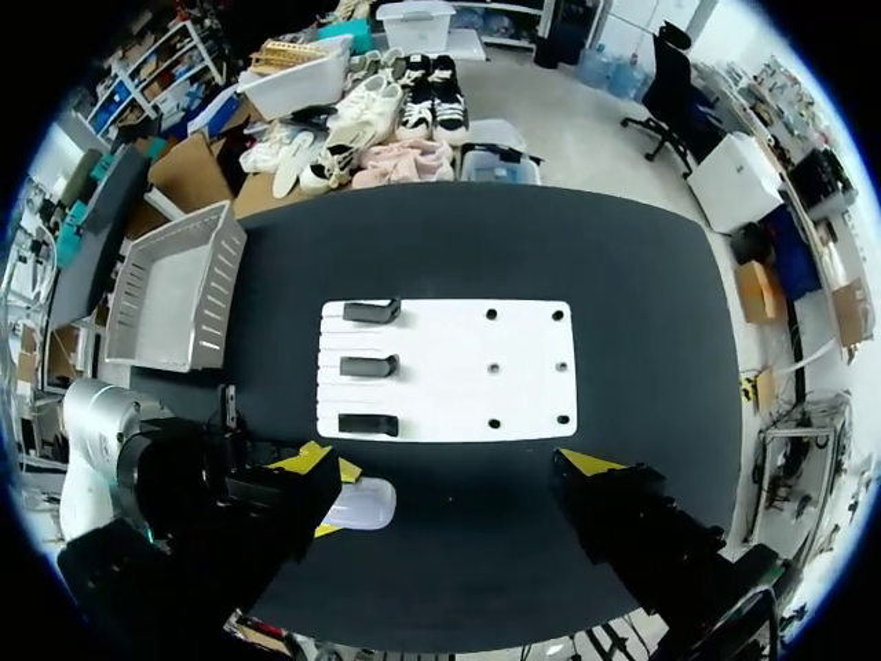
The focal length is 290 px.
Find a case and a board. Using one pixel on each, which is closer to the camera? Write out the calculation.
Case: at (365, 506), depth ~ 14.1 cm
Board: at (454, 338), depth ~ 32.3 cm
Compare the depths: 14.1 < 32.3
Closer: case
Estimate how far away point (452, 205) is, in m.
0.365
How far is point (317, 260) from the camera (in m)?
0.351
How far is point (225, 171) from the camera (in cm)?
98.0
